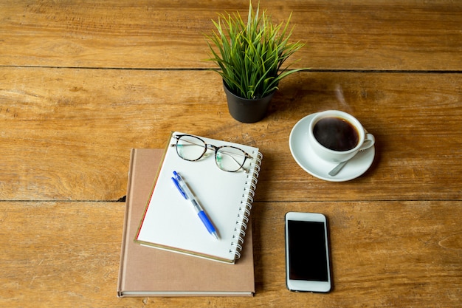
Query: How long do you think the blue pen is?
Result: ~12.9 centimeters.
Query: Quick one: depth of the eyeglasses?
Result: ~105.4 centimeters.
Query: Could you tell me whether the white saucer would fit into a gap 8 centimeters wide? Reply YES or NO.
Result: NO.
Query: I'm curious how wide the brown hardcover notebook @ (166, 263) is.
Result: ~20.2 centimeters.
Query: I'm about to grab the smartphone. How wide is it?
Result: ~6.8 centimeters.
Query: How wide should I open the fingers to get around the white coffee cup?
Result: ~8.5 centimeters.
Query: What's the range from the camera to the white saucer?
Result: ~105.2 centimeters.
Query: Between the white coffee cup @ (337, 136) and the white saucer @ (321, 164), what's the distance?
Result: ~5.6 centimeters.
